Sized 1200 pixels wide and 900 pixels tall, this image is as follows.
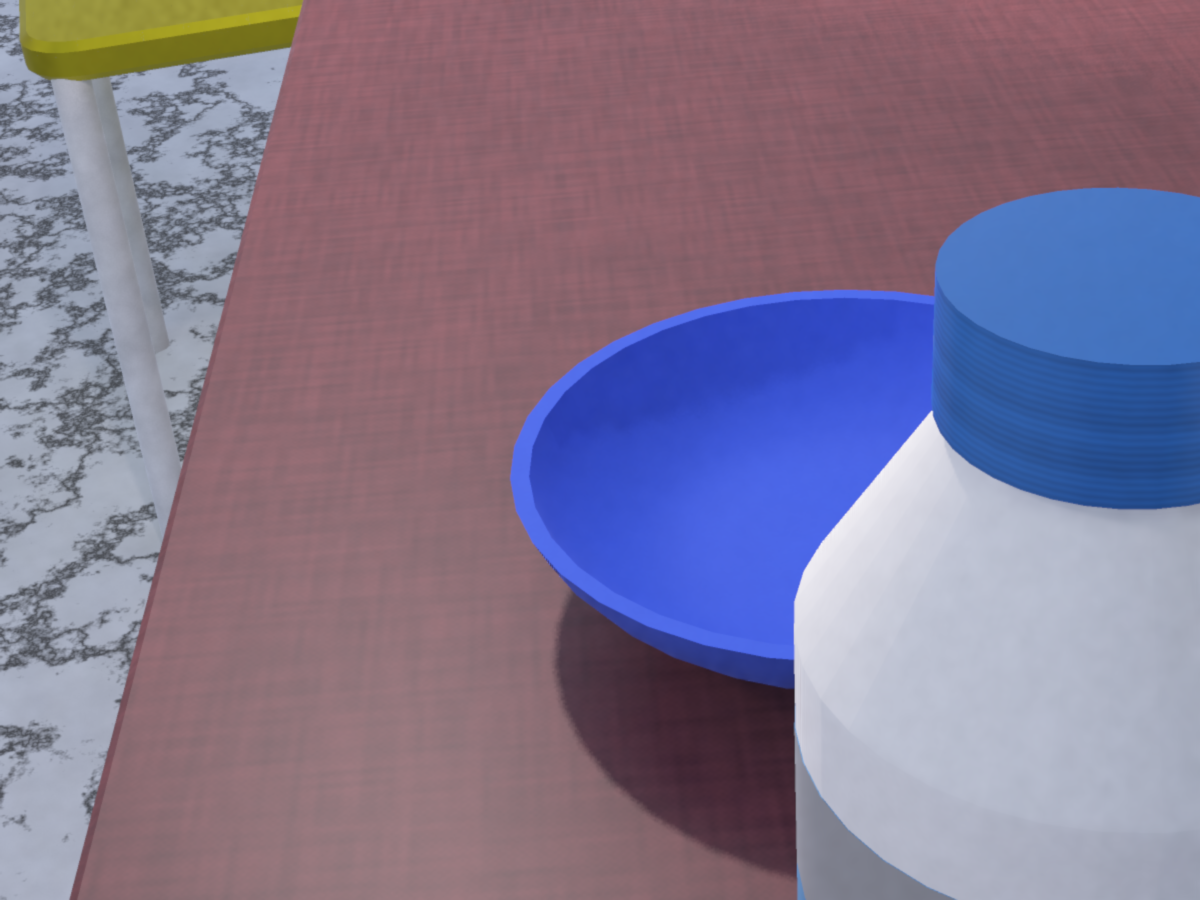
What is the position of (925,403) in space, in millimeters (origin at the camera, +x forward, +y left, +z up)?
(334, -58, 8)

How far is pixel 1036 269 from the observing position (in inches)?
5.96

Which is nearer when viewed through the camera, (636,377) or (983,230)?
(983,230)

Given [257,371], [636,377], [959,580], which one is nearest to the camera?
[959,580]

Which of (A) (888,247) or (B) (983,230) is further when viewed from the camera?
(A) (888,247)

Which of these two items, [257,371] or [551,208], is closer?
[257,371]

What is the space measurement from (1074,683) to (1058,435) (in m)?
0.020

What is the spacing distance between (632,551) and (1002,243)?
16.0 centimetres

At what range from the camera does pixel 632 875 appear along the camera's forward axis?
0.257 m

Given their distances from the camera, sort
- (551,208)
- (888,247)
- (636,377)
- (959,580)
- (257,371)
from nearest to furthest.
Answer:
(959,580) → (636,377) → (257,371) → (888,247) → (551,208)

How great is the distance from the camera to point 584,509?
310 mm

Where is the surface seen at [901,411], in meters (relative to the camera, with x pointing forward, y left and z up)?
(0.335, -0.054, 0.007)

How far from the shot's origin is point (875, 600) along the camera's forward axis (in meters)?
0.160

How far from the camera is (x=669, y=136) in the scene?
18.23 inches

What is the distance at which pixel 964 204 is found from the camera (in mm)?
421

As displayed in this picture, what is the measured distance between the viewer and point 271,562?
32.5 centimetres

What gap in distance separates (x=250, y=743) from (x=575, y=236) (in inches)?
6.72

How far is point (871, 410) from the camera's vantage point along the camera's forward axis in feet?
1.104

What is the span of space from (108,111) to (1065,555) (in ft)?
5.580

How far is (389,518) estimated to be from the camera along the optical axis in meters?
0.333

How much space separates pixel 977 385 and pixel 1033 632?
2.0cm

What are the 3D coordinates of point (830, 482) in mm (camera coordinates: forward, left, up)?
(326, -40, -6)

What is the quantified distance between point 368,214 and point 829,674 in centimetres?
29.4
